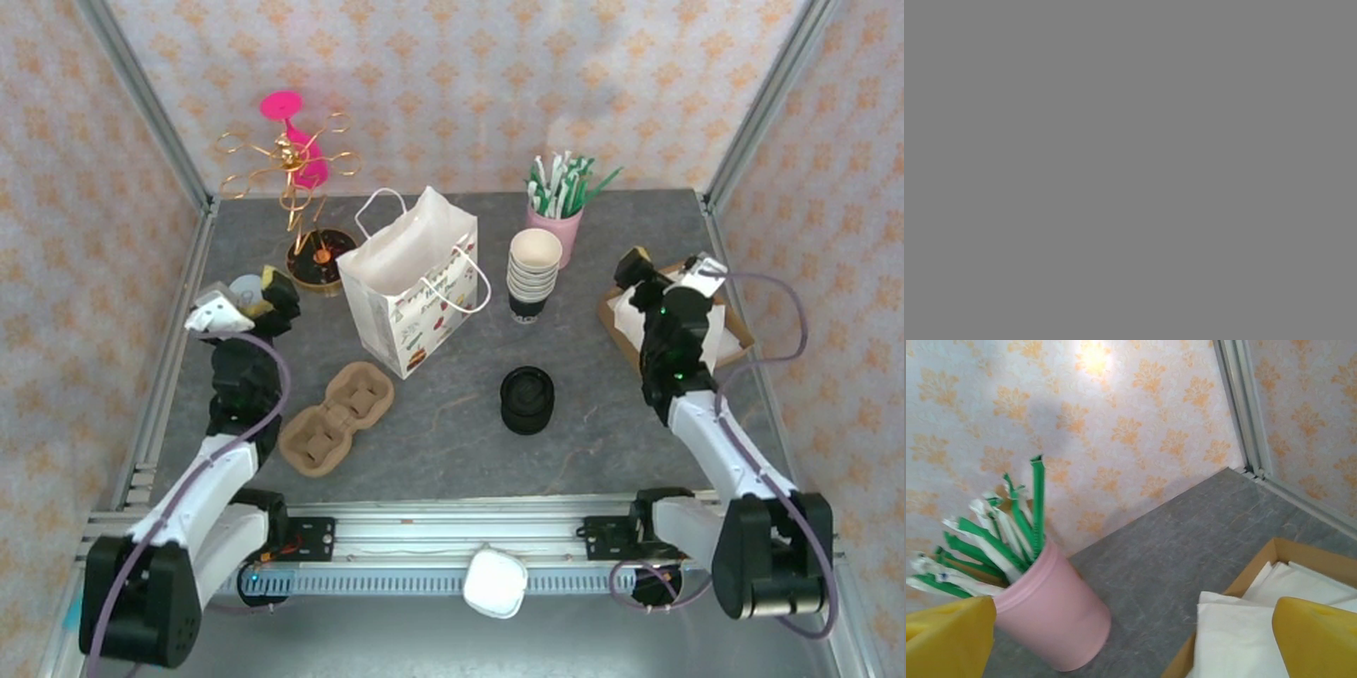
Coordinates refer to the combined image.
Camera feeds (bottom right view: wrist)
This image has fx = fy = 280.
Give me the side offset to the napkin tray at pixel column 1311, row 553, measured from the fingertips. Answer in a sentence.
That's 18.2 cm right.

Distance of the napkin tray at pixel column 1311, row 553 from the lens? Tell me briefly.
About 28.2 cm from the camera.

